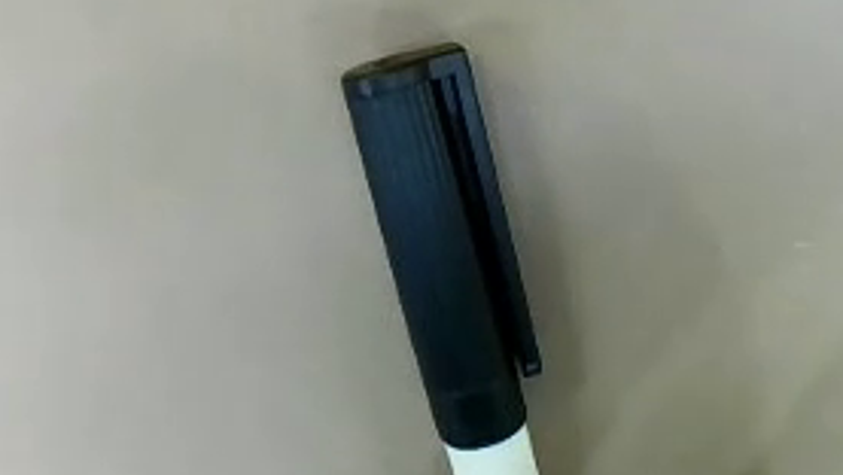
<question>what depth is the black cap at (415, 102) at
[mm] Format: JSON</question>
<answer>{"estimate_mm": 128}</answer>
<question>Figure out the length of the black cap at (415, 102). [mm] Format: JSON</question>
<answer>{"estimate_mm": 51}</answer>
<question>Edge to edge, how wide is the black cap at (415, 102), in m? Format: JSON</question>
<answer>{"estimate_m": 0.015}</answer>
